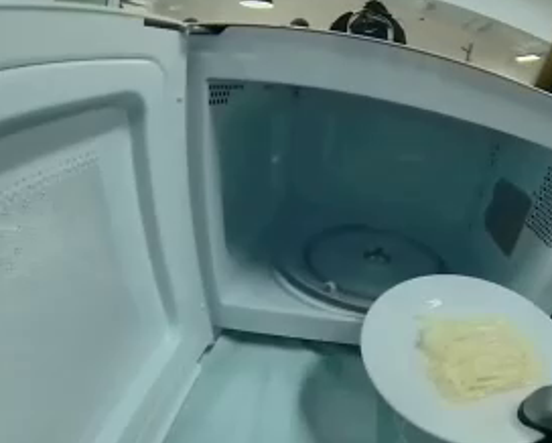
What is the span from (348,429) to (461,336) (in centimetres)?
12.2

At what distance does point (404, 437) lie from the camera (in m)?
0.186

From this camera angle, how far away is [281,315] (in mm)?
274

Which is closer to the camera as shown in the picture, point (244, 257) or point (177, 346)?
point (177, 346)

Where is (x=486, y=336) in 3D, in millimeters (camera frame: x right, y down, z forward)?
(130, 70, 153)

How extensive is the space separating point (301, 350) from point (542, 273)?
23.8cm

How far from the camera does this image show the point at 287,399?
23.7 centimetres

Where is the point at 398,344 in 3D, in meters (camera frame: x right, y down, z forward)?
(0.070, 0.074, 0.165)

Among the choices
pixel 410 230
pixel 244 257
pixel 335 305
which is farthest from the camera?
pixel 410 230

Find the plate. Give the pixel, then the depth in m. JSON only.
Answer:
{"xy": [461, 364], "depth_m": 0.141}

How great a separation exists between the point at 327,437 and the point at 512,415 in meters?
0.145

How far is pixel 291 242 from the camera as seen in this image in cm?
37.6

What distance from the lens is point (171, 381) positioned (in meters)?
0.222

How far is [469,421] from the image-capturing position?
0.358 feet

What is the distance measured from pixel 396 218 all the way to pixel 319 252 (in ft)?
0.449

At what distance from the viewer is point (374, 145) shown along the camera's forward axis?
39.4 cm

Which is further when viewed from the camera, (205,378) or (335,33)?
(205,378)

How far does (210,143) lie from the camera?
0.235 m

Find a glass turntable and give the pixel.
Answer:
(348,263)
